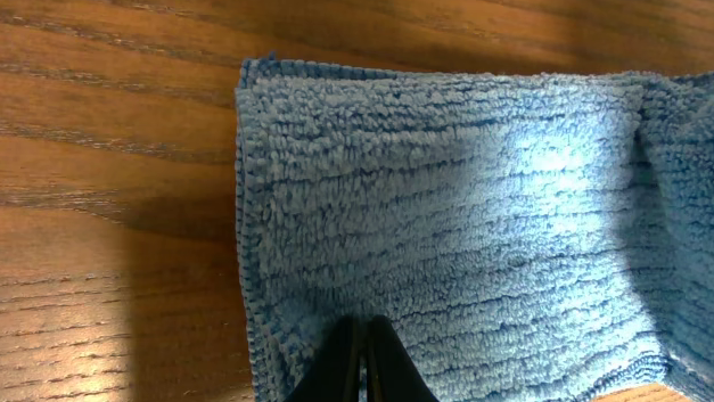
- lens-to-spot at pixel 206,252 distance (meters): 0.091
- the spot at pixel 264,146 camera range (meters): 0.086
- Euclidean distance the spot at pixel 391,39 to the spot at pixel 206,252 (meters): 0.076
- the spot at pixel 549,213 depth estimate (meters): 0.112
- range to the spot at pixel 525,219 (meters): 0.110
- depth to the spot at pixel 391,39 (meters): 0.105
